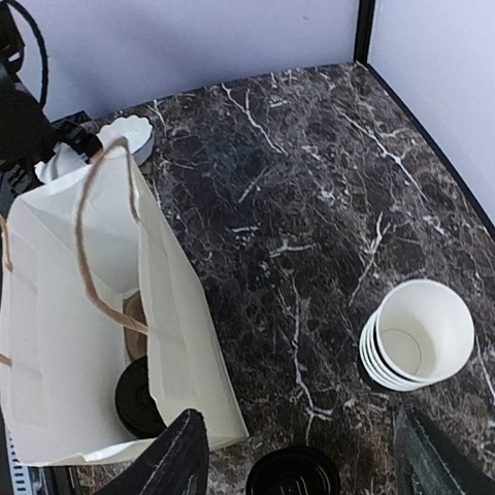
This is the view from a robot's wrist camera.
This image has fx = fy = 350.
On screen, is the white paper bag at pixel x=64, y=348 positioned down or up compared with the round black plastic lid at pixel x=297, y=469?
up
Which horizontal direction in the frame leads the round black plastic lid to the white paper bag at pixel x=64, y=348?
left
